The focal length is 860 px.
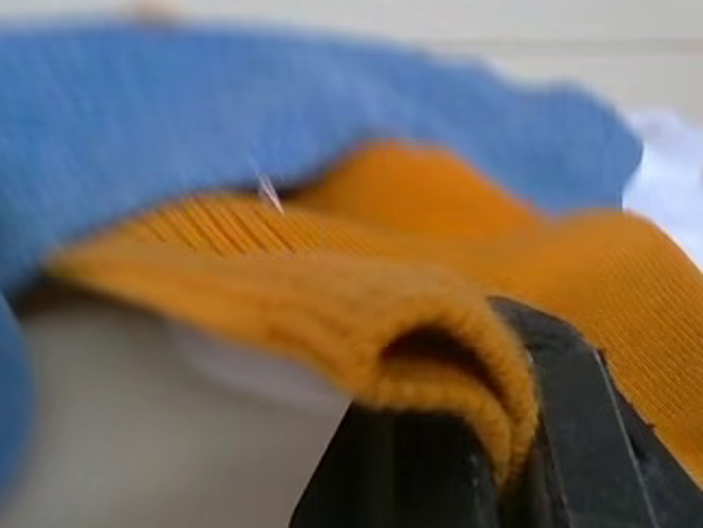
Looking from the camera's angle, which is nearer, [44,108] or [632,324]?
[632,324]

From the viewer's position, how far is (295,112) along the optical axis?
0.531ft

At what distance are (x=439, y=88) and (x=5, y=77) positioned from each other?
3.83 inches

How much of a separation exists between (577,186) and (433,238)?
0.293ft

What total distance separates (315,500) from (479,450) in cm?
1.3

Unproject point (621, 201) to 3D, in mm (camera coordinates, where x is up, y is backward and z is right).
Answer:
(16, -219, 70)

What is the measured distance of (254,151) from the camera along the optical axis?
149mm

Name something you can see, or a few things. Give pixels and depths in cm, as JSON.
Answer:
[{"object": "mustard-orange sock", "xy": [409, 306], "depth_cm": 6.5}]

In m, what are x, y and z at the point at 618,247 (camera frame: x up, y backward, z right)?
(0.002, -0.120, 0.038)

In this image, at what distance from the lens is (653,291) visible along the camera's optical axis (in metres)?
0.12

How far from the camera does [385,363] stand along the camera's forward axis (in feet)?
0.21

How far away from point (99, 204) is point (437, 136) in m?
0.07

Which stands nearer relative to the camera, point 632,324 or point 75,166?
point 632,324

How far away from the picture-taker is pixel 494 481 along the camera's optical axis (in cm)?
6.5

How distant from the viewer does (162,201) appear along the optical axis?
135 mm

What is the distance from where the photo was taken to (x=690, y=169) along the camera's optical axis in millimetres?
259

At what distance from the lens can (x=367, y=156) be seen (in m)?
0.16
